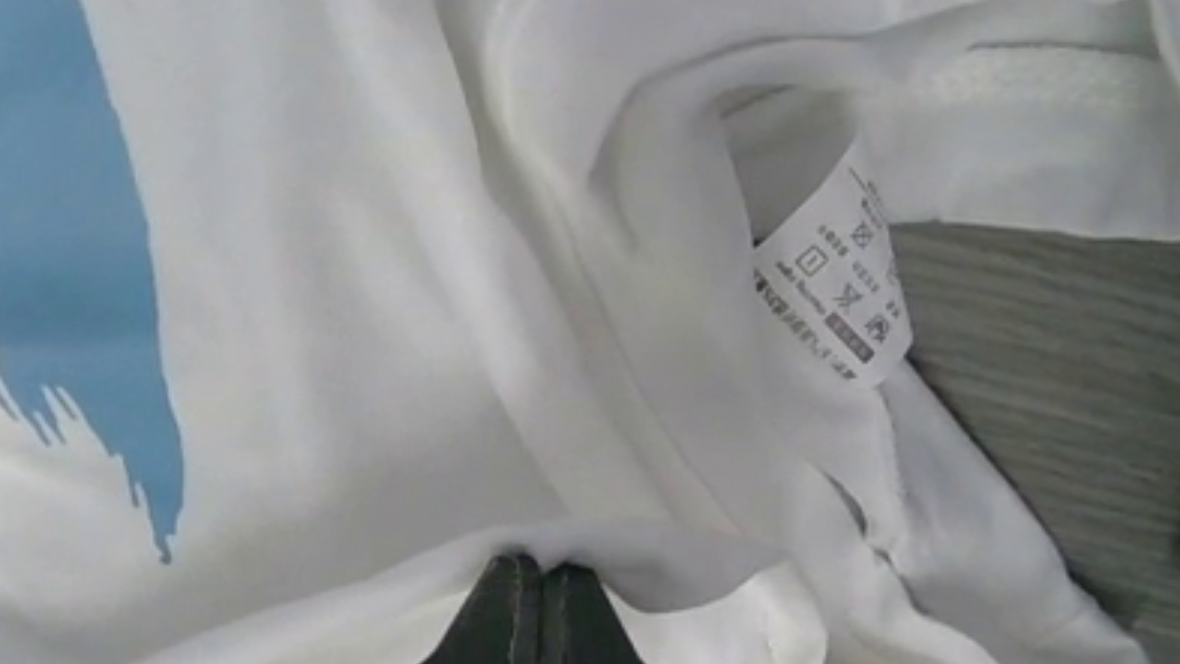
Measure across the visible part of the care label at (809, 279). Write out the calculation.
Actual size ≈ 1.9 cm
Endpoints: (759, 291), (893, 259)
Size in pixels = √((893 - 759)² + (291 - 259)²) = 138 px
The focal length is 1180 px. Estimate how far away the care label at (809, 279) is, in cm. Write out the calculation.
Distance = focal length · actual size / size in pixels = 1180 · 1.9 / 138 = 16.2 cm
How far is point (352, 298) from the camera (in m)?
0.177
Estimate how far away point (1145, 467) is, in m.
0.179
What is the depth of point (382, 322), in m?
0.179
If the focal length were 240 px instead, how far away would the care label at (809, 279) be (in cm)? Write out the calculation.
Distance = focal length · actual size / size in pixels = 240 · 1.9 / 138 = 3.3 cm
